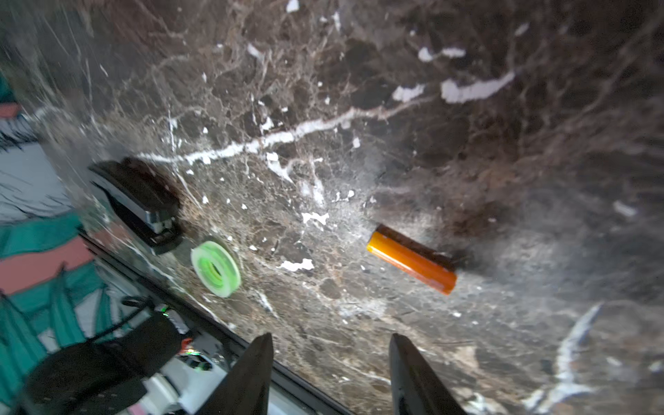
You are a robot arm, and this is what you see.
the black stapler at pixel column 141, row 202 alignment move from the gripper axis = 154 millimetres to the left, then 9 millimetres up
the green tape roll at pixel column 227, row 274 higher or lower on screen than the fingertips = higher
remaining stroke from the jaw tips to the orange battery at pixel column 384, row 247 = 34 millimetres
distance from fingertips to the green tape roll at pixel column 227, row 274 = 138 millimetres
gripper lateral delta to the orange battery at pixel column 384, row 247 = 28 millimetres to the right
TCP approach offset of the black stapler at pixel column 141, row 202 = 117 millimetres
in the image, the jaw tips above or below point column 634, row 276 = below
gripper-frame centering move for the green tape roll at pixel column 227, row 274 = 87 millimetres to the left, then 46 millimetres down
